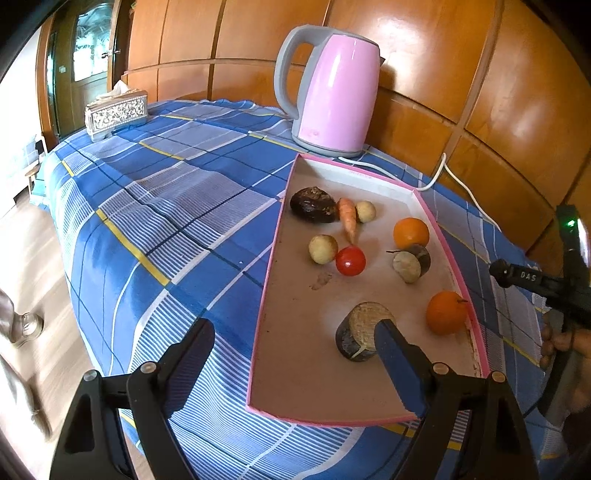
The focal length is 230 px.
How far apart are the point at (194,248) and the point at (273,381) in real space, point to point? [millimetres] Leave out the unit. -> 128
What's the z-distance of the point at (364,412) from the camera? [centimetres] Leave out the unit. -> 12.0
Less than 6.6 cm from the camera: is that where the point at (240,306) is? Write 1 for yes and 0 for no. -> 0
